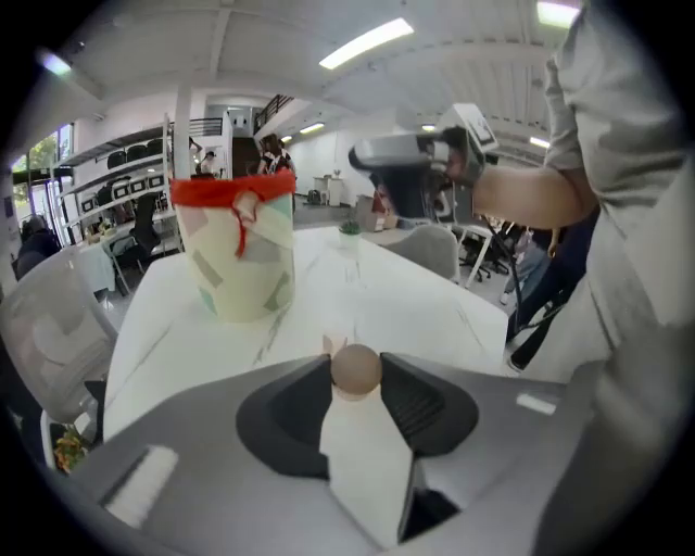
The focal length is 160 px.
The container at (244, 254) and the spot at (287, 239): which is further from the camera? spot at (287, 239)
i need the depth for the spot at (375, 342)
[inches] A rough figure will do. 9
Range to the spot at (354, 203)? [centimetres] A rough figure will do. 415
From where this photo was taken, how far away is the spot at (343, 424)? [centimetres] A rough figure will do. 14
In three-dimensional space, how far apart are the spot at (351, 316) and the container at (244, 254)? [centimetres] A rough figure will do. 19
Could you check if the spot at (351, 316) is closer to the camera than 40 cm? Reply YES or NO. YES
